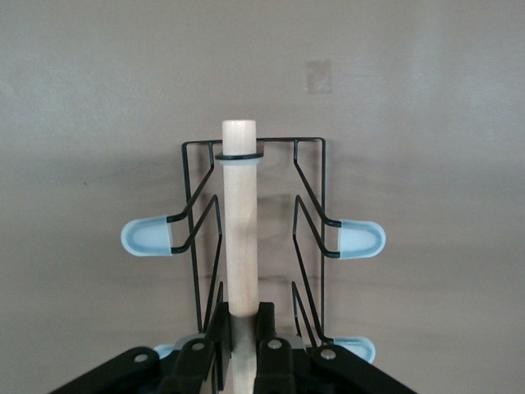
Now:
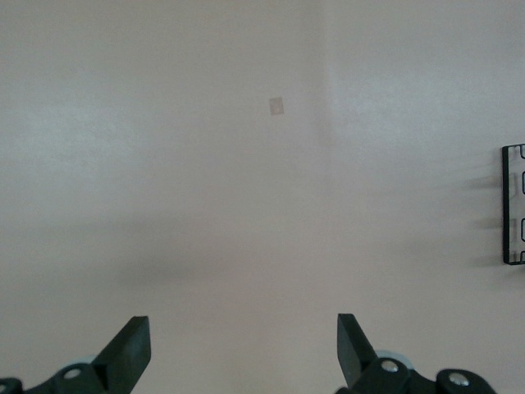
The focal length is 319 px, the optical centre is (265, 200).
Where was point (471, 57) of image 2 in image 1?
out of view
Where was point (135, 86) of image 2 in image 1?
[52, 12]
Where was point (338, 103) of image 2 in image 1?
[437, 81]
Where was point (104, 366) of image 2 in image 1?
on the gripper
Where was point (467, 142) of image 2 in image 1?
out of view
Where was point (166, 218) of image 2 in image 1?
[105, 259]
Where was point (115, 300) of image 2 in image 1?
[16, 379]
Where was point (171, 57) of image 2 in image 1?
out of view
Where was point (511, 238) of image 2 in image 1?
out of view
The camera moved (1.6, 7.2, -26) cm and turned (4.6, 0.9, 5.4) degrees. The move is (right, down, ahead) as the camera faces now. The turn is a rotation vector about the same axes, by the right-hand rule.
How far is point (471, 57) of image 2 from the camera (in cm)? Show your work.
Match in image 1: out of view, so can't triangulate
Estimated depth ≈ 56.0 cm
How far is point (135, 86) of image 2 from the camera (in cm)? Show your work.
Match in image 1: (52, 12)
Lens distortion: small
Without the rotation = (52, 12) rotated by (-4.6, -0.9, -5.4) degrees = (38, 63)
Shift in x = 38 − 135 = -97 px
Pixels from centre = 38 − 265 = -227 px
Depth = (focal length × move right − pixels from centre × move ahead) / shift = (319 × 1.6 − (-227) × (-26)) / (-97) = (510.4 − 5902) / (-97) = -5391.6 / (-97) = 55.6 cm
